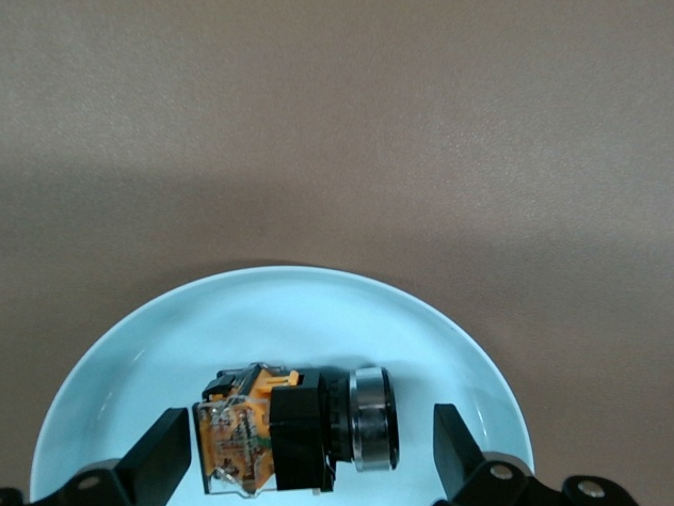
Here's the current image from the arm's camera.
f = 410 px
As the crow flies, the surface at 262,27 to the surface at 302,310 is 103 mm.
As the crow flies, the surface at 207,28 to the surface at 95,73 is 43 mm.
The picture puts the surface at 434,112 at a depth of 153 mm.
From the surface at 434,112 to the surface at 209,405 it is 131 mm.
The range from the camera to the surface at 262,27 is 147 mm.
